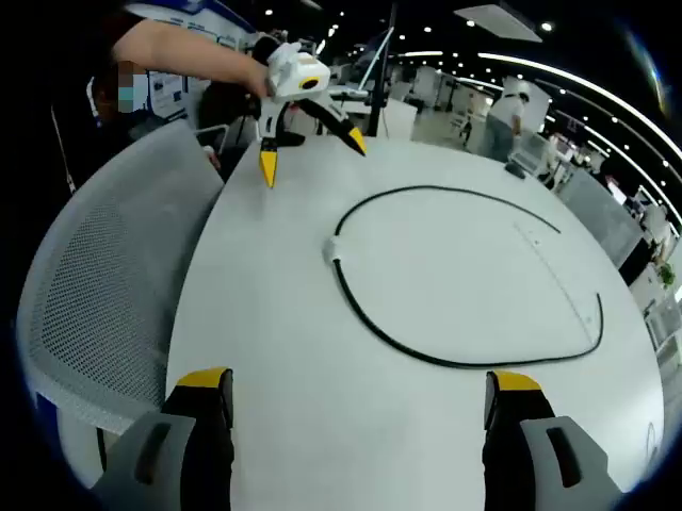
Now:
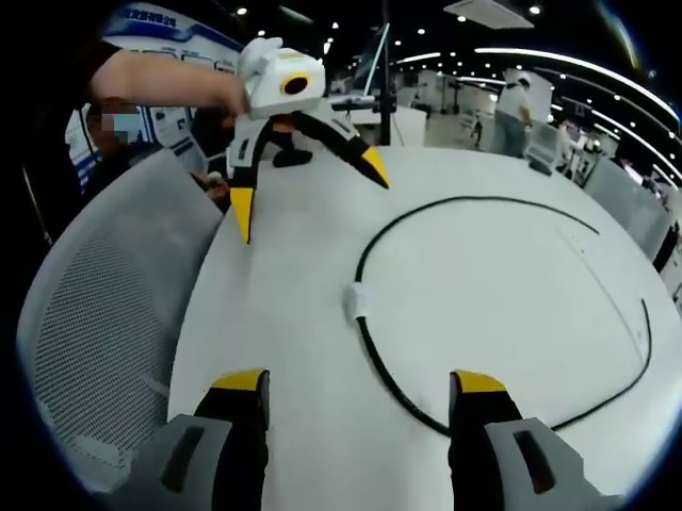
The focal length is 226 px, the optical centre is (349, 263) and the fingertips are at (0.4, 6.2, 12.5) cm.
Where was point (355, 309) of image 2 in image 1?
[332, 254]
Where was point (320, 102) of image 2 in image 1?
[322, 93]
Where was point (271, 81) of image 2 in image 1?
[293, 79]
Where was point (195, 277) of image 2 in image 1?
[197, 239]
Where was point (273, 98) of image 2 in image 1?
[293, 91]
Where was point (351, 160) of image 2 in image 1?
[340, 135]
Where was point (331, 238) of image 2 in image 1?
[317, 203]
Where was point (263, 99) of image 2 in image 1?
[286, 91]
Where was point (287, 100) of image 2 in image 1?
[301, 92]
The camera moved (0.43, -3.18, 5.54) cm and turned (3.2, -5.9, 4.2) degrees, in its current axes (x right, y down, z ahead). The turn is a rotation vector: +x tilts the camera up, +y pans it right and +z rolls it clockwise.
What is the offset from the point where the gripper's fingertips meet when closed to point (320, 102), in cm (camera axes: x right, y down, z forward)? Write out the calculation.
Same point in image 1: (322, 93)
Lens distortion: too large to triangulate
Estimated depth ≈ 20.9 cm
Right of the camera ≈ -3.3 cm
Down from the camera ≈ -18.4 cm
Offset = (right, down, depth) - fingertips = (-3.3, -18.4, 20.9) - (0.4, 6.2, 12.5) = (-3.7, -24.6, 8.4) cm
Would closing now pinch that exact spot? no
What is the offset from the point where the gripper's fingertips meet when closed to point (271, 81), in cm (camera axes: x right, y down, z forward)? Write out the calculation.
Same point in image 1: (293, 79)
Lens distortion: too large to triangulate
Estimated depth ≈ 13.7 cm
Right of the camera ≈ -6.7 cm
Down from the camera ≈ -15.6 cm
Offset = (right, down, depth) - fingertips = (-6.7, -15.6, 13.7) - (0.4, 6.2, 12.5) = (-7.1, -21.8, 1.2) cm
Would closing now pinch that exact spot? no
